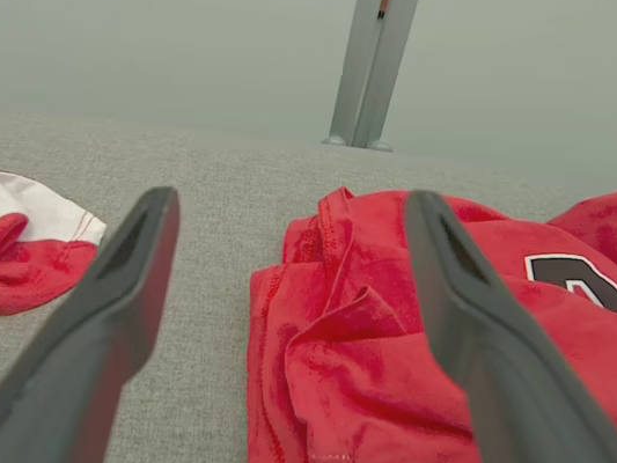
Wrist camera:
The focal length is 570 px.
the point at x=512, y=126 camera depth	32.7 inches.
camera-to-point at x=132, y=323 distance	3.1 inches.
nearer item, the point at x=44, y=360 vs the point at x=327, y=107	The point at x=44, y=360.
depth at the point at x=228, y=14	27.2 inches.
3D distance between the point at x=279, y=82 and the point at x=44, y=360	28.3 inches.
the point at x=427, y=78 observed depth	30.4 inches.
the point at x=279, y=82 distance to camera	29.6 inches.
